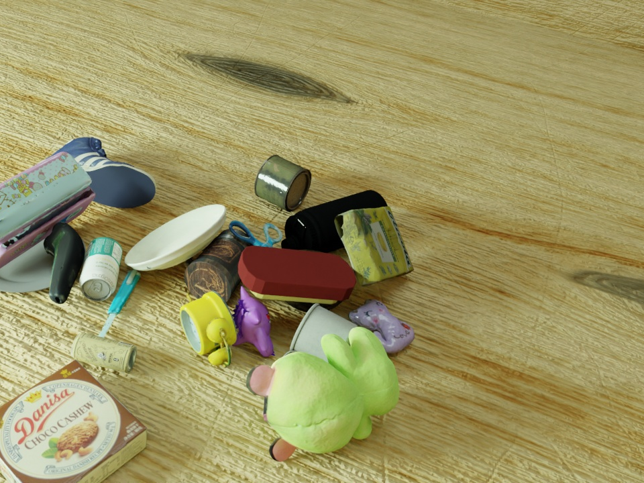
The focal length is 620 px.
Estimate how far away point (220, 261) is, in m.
0.942
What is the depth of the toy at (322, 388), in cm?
76.2
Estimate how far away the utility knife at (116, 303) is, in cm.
92.3
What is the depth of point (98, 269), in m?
0.926
